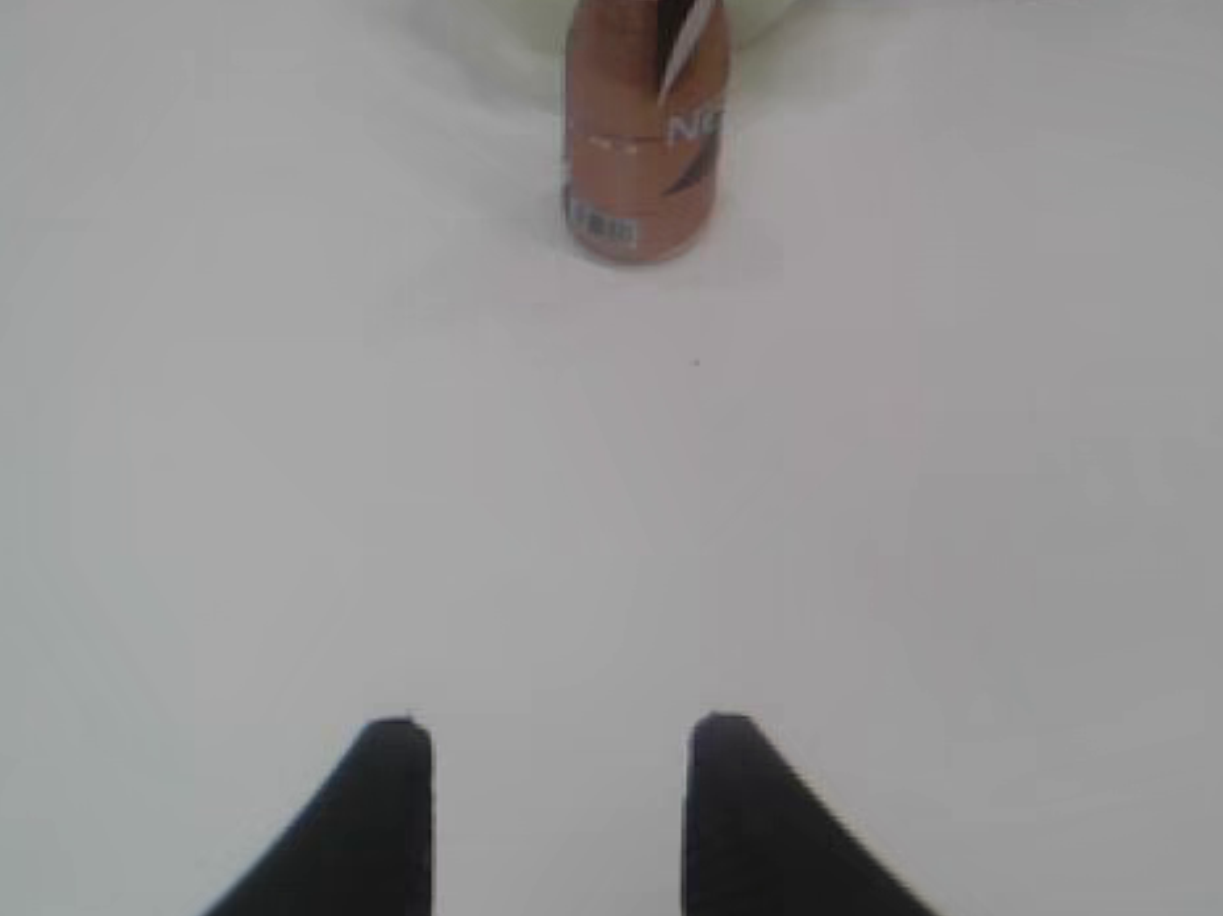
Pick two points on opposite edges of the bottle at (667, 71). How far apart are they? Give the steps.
Real size: about 5.4 cm
Endpoints: (566, 70), (726, 73)
Size in pixels = sqrt((726 - 566)^2 + (73 - 70)^2) = 160 px
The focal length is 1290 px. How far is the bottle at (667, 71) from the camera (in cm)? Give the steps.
Distance = focal length * real size / size in pixels = 1290 * 5.4 / 160 = 43.5 cm
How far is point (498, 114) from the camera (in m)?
0.55
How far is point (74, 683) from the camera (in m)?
0.40
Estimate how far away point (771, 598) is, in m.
0.41
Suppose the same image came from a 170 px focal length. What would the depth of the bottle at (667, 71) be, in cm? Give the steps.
Distance = focal length * real size / size in pixels = 170 * 5.4 / 160 = 5.7 cm
